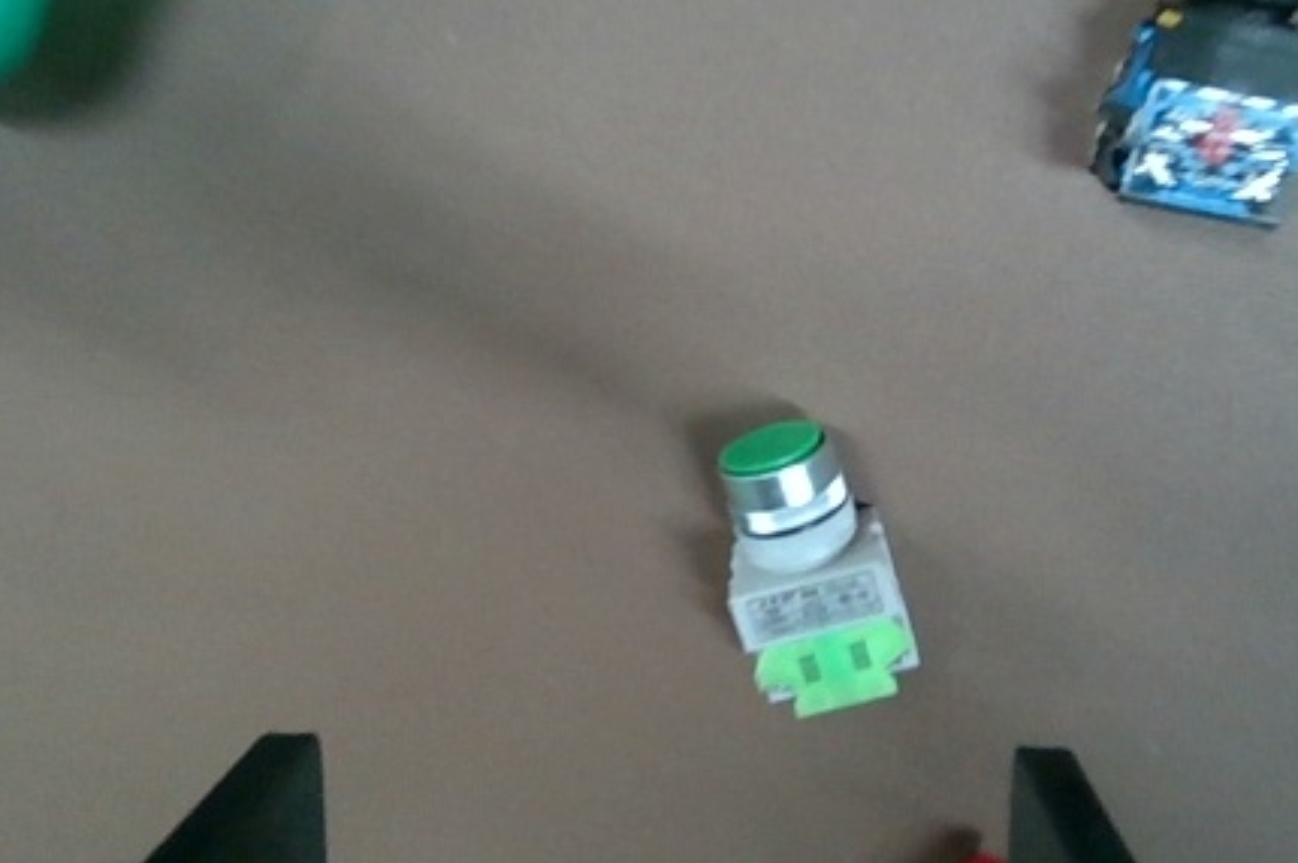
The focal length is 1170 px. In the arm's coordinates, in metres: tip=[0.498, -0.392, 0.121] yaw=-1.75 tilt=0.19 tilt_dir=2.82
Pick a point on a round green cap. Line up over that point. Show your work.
Round green cap: pixel (771, 448)
Where the gripper would land: (713, 488)
Error right in the image ≈ 0.014 m
Error up in the image ≈ 0.016 m
Image right, in the arm's axes = (cos(yaw), sin(yaw)) = (cos(-1.75), sin(-1.75)) = (-0.178, -0.984)
Image up, in the arm's axes = (-sin(yaw), cos(yaw)) = (0.984, -0.178)
Move = error right × image right + error up × image up = 0.014 × (-0.178, -0.984) + 0.016 × (0.984, -0.178) = (0.013, -0.017) m
Goal = tip + move = (0.498, -0.392) + (0.013, -0.017) = (0.511, -0.409) m
Distance to move = √(0.013² + (-0.017)²) = 0.021 m
Lined up before the move (within 0.02 m)? 0.021 ≥ 0.02, so no
